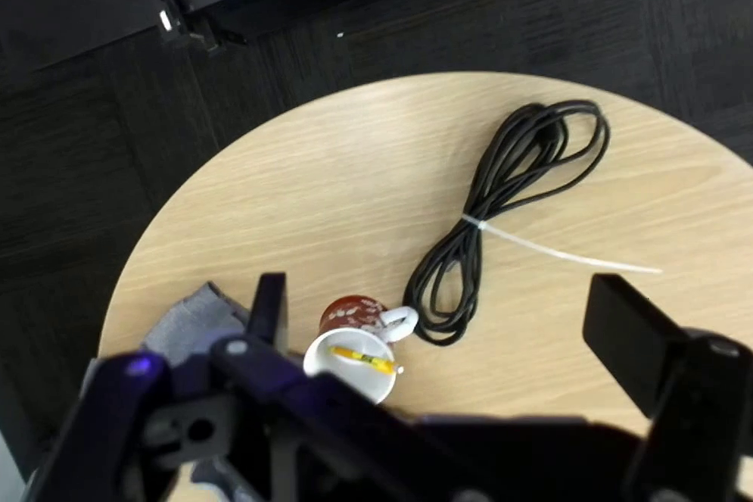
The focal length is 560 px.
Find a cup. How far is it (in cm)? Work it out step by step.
Position in the image: (361, 326)
Edges: (319, 327), (394, 355)
Size in pixels = sqrt((394 - 319)^2 + (355 - 327)^2) = 80 px
Real size: about 8.3 cm
Depth = focal length * real size / size in pixels = 560 * 8.3 / 80 = 58.1 cm
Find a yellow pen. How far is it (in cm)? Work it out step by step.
Position in the image: (384, 366)
Edges: (330, 349), (402, 371)
Size in pixels = sqrt((402 - 330)^2 + (371 - 349)^2) = 75 px
Real size: about 7.8 cm
Depth = focal length * real size / size in pixels = 560 * 7.8 / 75 = 58.2 cm
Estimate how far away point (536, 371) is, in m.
0.644
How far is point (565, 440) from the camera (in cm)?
9.1
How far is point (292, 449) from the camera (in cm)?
9.5
